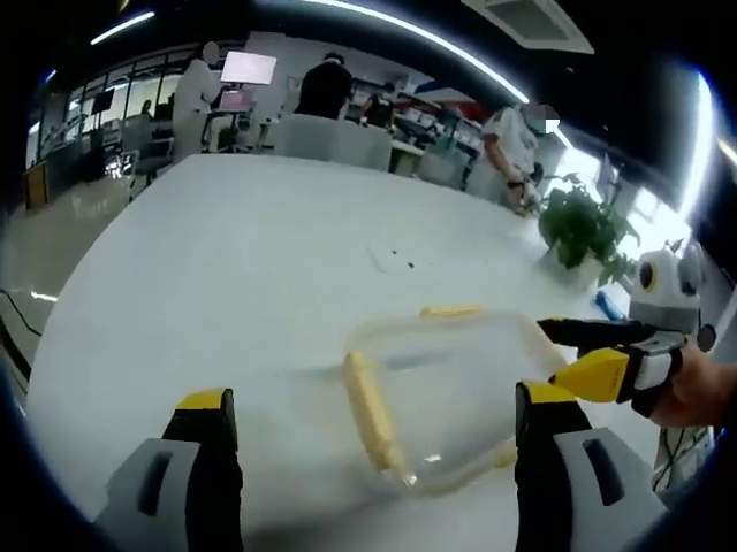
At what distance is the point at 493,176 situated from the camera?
121.9 centimetres

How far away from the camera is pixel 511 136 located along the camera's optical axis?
1117mm

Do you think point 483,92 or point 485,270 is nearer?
point 485,270

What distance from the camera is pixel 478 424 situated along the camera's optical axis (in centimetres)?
16.8

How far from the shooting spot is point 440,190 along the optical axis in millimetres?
919

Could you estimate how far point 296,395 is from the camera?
16.0 centimetres

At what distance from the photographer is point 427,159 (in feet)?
7.199

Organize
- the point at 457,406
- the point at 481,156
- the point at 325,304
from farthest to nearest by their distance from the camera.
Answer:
the point at 481,156 → the point at 325,304 → the point at 457,406

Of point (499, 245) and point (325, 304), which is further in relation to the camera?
point (499, 245)

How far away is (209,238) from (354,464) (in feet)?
1.014

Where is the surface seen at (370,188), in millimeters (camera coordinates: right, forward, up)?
(-15, 641, 240)

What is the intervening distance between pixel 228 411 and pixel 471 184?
1.559 metres

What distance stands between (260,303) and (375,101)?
4.066 metres

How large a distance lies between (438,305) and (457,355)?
0.082 metres

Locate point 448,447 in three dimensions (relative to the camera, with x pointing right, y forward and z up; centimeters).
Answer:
(5.6, 14.6, -13.2)

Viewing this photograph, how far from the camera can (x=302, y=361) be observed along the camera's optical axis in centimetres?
18.5

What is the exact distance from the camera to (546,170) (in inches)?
162.53

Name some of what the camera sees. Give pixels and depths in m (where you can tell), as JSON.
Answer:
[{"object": "potted plant", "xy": [582, 236], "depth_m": 0.469}, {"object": "clear plastic container", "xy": [455, 385]}, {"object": "white table", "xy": [230, 265], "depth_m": 0.246}]
